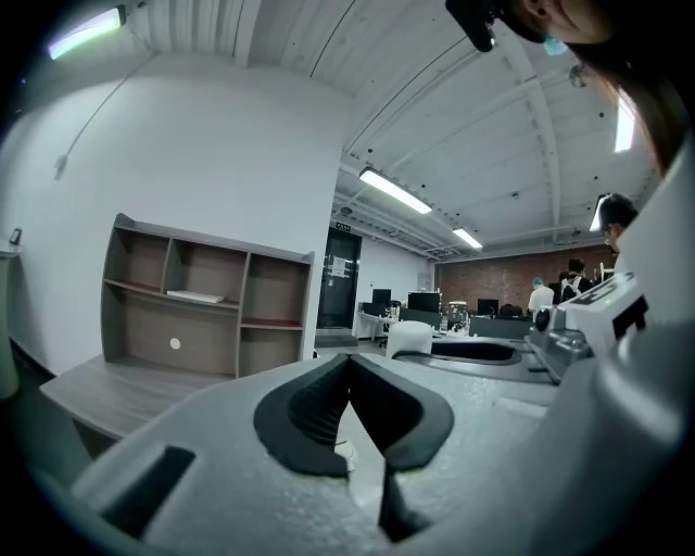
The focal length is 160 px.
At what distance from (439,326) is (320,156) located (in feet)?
7.832

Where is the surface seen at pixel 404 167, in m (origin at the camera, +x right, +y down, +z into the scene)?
(0.769, -1.472, 1.957)

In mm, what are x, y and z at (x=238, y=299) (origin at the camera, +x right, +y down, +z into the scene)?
(-479, 108, 629)

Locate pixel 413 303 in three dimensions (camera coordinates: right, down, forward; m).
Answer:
(1.099, 0.498, 2.653)

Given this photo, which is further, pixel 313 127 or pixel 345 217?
pixel 345 217

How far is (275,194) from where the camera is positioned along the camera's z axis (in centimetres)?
72.4

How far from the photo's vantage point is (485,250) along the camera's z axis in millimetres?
4035

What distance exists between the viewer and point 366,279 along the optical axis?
4.185 meters

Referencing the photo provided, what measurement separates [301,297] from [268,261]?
0.228m

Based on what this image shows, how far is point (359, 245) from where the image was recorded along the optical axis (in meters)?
4.124

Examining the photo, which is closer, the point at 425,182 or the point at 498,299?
the point at 425,182

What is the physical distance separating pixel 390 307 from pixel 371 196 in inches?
84.48

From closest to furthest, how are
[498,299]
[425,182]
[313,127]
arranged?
1. [313,127]
2. [425,182]
3. [498,299]

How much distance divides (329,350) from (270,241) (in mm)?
3040

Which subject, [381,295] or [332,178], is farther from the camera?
[381,295]

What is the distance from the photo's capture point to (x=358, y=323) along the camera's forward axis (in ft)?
13.296

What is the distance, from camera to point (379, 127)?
1396 millimetres

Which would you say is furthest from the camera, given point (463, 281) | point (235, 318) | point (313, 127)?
point (463, 281)

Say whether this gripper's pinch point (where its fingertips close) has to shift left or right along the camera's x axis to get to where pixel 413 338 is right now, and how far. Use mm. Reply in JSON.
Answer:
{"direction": "right", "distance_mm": 40}

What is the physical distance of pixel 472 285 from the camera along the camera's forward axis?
4305mm

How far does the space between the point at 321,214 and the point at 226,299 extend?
626mm

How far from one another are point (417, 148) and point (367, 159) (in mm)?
678

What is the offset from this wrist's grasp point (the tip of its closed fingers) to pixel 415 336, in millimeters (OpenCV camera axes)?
(42, -7, 3)

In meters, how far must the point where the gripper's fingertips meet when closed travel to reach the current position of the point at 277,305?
0.695

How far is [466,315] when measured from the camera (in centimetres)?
203.4

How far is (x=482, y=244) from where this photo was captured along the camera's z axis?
12.864 feet

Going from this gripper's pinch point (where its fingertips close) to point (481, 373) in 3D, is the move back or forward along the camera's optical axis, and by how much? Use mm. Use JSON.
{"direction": "back", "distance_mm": 40}
